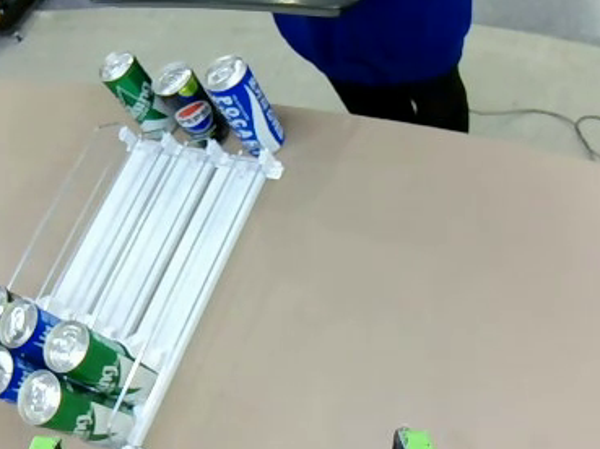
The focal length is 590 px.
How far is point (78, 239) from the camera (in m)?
0.78
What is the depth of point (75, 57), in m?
2.43
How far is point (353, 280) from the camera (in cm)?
60.4
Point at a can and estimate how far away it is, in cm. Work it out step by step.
Position in the image: (233, 87)
Endpoints: (224, 117), (264, 95)
Size in the image = sqrt((264 - 224)^2 + (117 - 95)^2) = 46 px
Real size: about 5.2 cm
Depth = focal length * real size / size in the image = 590 * 5.2 / 46 = 66.7 cm
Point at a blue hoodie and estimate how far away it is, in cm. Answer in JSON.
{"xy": [402, 34], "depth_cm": 83.1}
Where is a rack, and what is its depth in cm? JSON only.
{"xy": [129, 252], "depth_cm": 72.5}
